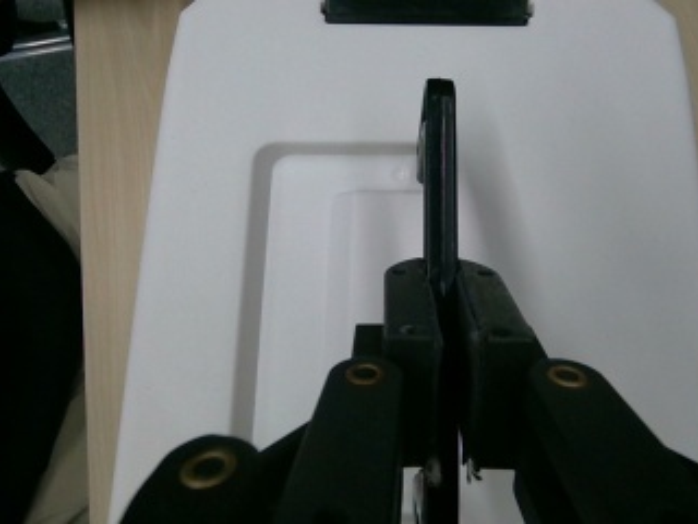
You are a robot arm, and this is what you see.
<question>I need the depth offset of pixel 273,75 relative to pixel 491,461, please. Measure in centimetres. Reply in plain English.</question>
<answer>The depth gap between pixel 491,461 and the farther pixel 273,75 is 10.2 cm.</answer>
<question>How far does the camera sit from pixel 145,66 (centimetres)? Reply in plain English.</question>
<answer>The camera sees pixel 145,66 at a depth of 43.7 cm.</answer>
<question>Find the depth of pixel 542,385. Measure in centimetres. Reply in plain English.</question>
<answer>Relative to the camera, pixel 542,385 sits at a depth of 6.6 cm.</answer>
<question>I'm wondering how far pixel 542,385 is from pixel 273,75. Measure in centimetres. Reply in plain English.</question>
<answer>From pixel 273,75 to pixel 542,385 it is 15.1 cm.</answer>
<question>Is pixel 5,73 farther from the camera than pixel 430,439, or is it the other way around? Reply in plain English.</question>
<answer>Of pixel 5,73 and pixel 430,439, the more remote from the camera is pixel 5,73.</answer>
